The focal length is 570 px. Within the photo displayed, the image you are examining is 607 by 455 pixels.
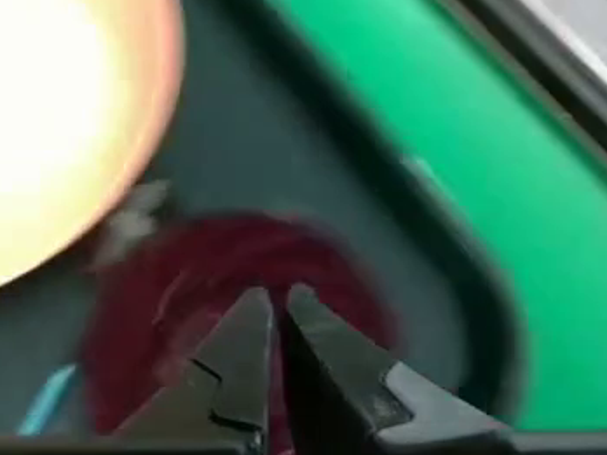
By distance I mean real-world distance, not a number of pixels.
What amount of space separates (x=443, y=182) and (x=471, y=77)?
6.2 centimetres

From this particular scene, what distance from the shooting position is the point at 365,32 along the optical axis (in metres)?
0.308

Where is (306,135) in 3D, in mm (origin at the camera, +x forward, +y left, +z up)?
(287, 0, 46)

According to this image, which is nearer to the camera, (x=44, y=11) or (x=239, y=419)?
(x=239, y=419)

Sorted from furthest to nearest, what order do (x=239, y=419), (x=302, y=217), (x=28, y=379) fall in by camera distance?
(x=302, y=217) > (x=28, y=379) > (x=239, y=419)

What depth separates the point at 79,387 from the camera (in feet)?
0.777

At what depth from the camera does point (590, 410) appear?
0.920 ft

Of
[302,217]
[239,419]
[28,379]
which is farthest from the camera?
[302,217]

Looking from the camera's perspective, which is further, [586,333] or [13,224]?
[586,333]

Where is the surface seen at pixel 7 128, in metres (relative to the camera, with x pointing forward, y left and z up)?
(0.252, 0.139, 0.047)

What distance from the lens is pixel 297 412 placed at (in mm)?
90

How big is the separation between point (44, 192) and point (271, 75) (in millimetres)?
127

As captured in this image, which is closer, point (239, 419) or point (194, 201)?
point (239, 419)

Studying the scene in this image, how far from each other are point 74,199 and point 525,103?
0.235 metres

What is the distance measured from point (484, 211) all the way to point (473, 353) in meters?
0.070

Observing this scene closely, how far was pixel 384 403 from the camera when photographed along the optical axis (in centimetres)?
6.6

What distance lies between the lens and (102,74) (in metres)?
0.265

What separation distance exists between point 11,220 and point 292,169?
133 mm

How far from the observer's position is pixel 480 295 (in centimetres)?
27.7

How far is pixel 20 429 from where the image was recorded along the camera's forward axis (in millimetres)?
228

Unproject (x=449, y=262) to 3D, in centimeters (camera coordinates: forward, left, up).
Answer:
(27.9, -6.8, -1.6)

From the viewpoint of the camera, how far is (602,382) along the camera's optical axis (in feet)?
0.934

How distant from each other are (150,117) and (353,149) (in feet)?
0.326
